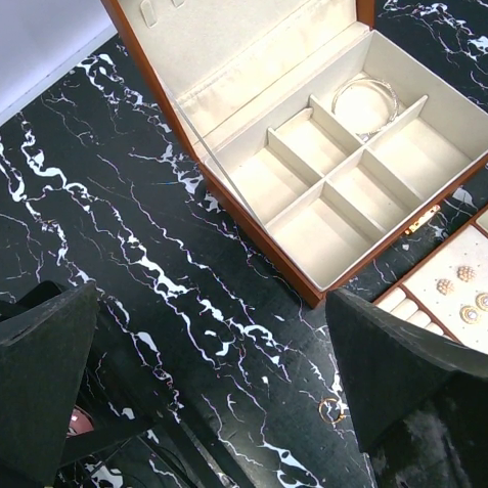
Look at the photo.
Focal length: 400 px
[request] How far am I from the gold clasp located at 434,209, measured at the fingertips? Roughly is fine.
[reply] Distance is 28 centimeters.
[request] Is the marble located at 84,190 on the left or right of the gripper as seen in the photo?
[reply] That's left.
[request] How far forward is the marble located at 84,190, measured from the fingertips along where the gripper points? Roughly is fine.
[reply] 26 centimeters ahead.
